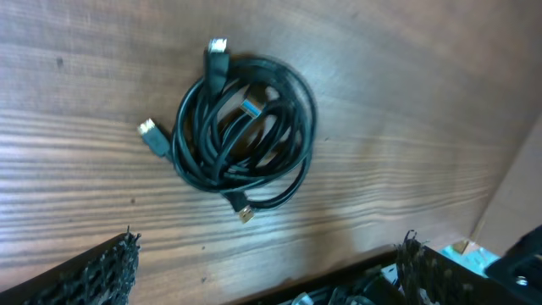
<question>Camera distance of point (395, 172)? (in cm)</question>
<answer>41.7</answer>
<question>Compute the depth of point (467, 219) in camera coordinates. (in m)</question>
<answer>0.708</answer>
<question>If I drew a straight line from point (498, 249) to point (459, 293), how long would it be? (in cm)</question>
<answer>91.6</answer>
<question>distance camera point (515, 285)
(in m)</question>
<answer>0.249</answer>
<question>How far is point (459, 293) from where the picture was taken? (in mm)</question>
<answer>66</answer>
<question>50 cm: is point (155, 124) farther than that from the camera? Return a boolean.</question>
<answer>false</answer>
